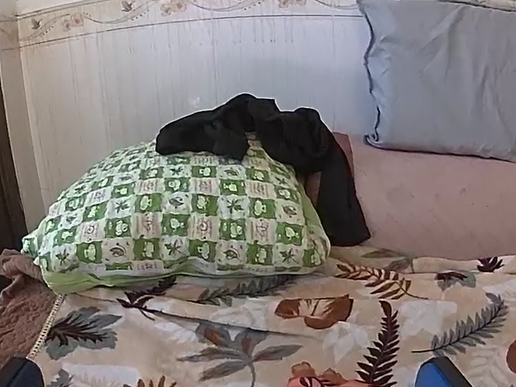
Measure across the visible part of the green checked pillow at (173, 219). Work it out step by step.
Real size ≈ 22.7 cm
Opposite edges: (168, 154), (178, 276)
Size in pixels = √((178 - 168)² + (276 - 154)²) = 122 px
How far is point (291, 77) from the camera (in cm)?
102.6
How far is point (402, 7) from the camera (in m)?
0.83
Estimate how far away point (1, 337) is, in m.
0.65
